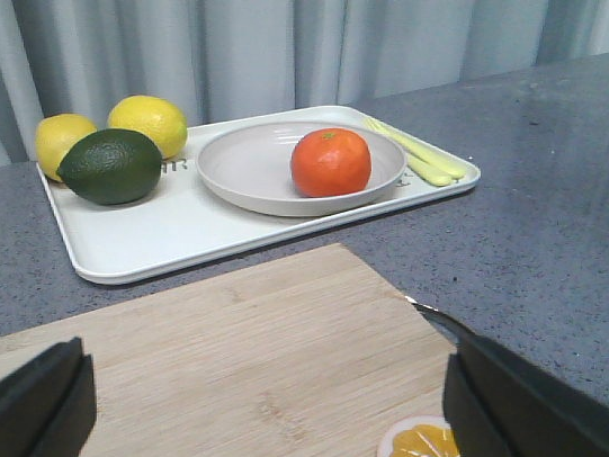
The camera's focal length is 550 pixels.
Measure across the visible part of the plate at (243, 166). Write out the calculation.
Physical size ~ 19.2 cm
Edges: (197, 169), (403, 169)
Size in pixels = 403 - 197 = 206 px
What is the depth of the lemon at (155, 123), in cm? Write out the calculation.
Physical size ~ 7.6 cm
Edges: (118, 102), (186, 141)
Size in pixels = sqrt((186 - 118)**2 + (141 - 102)**2) = 78 px
Distance from the camera = focal length * physical size / size in pixels = 550 * 7.6 / 78 = 53.6 cm
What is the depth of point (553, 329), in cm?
34.7
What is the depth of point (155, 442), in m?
0.259
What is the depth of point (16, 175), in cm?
56.2
